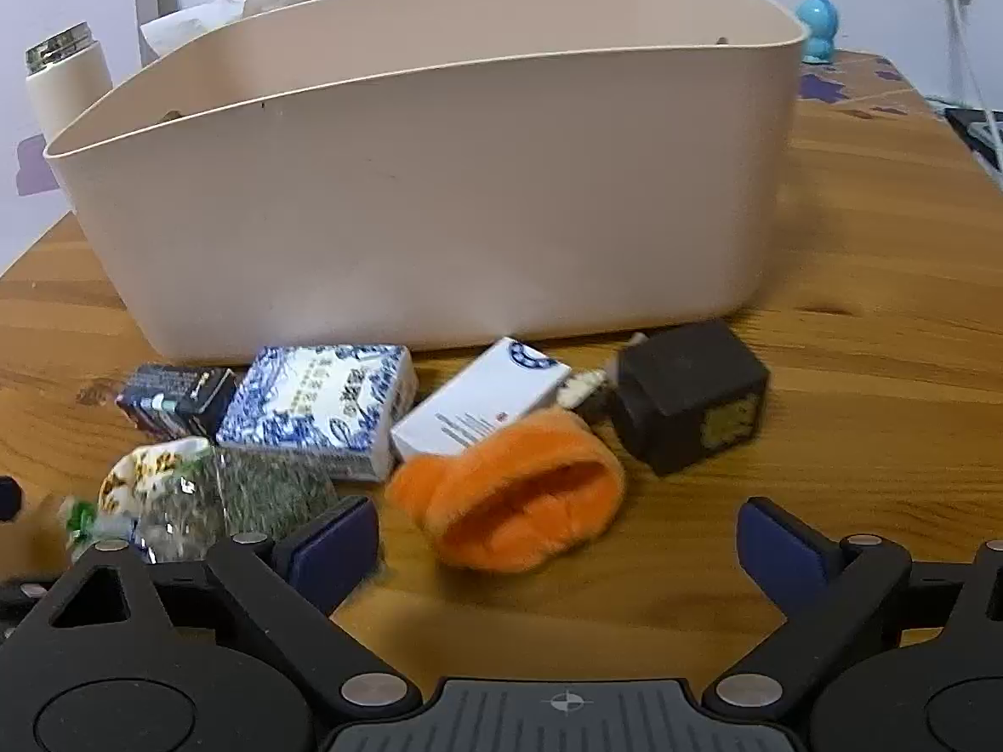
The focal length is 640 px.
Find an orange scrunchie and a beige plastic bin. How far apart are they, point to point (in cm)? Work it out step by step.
Orange scrunchie: pixel (538, 488), depth ≈ 18.1 cm
Beige plastic bin: pixel (473, 158), depth ≈ 18.2 cm
Offset in the image plane ≈ 9.9 cm
Depth offset = 18.2 - 18.1 = 0.1 cm
Distance = √(offset in the image plane² + depth offset²) = √(9.9² + 0.1²) = 9.9 cm
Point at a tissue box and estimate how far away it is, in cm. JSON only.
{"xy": [331, 404], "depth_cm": 20.3}
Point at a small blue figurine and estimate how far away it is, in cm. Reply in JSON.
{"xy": [817, 12], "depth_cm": 50.0}
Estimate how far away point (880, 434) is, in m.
0.209
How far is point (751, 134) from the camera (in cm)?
18.9
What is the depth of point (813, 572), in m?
0.100
